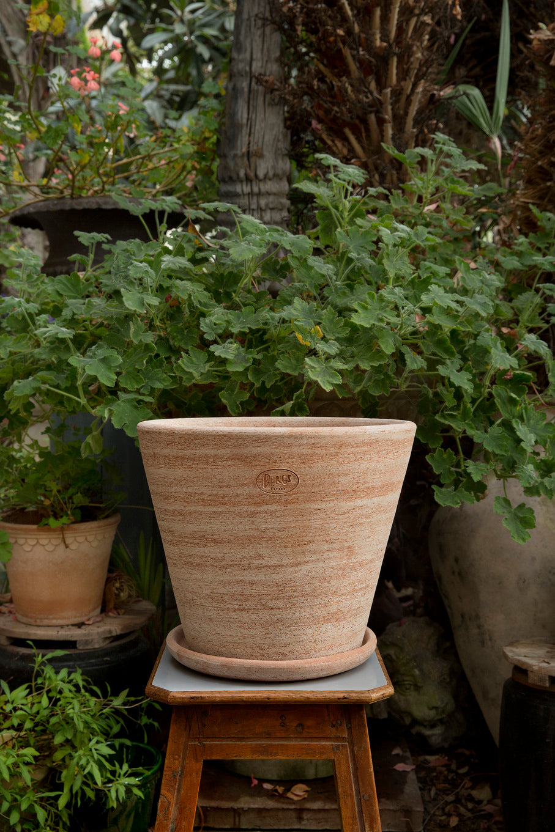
Input: Who's closer to the camera, the dark ceramic pot near [82, 221] or the terracotta saucer near [267, 666]?
[a] the terracotta saucer [b] the dark ceramic pot
Output: a
Input: How do the terracotta saucer near [267, 666] and the green geranium leaf near [98, 364] compare in size? Which is bigger?
[a] the green geranium leaf [b] the terracotta saucer
Output: b
Input: What's farther from the viewpoint: the carved stone face ornament near [423, 680] or the green geranium leaf near [98, 364]?
[a] the green geranium leaf [b] the carved stone face ornament
Output: b
Input: How long is the carved stone face ornament near [423, 680], measured along its longest visible side?
[a] 0.24 metres [b] 0.41 metres [c] 0.71 metres
Output: a
Input: Do you know how wide the carved stone face ornament near [423, 680] is?
[a] 0.16 metres [b] 0.25 metres
Output: a
